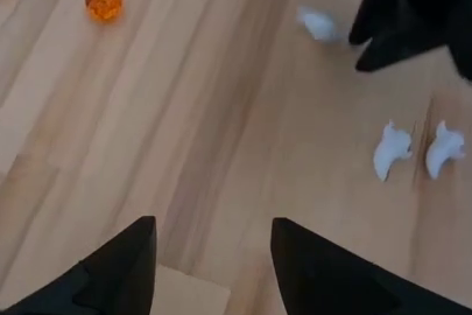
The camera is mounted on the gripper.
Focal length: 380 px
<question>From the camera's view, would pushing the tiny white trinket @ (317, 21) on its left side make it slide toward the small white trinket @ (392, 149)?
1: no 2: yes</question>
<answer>2: yes</answer>
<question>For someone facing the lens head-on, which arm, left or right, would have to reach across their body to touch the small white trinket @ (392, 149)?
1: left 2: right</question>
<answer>2: right</answer>
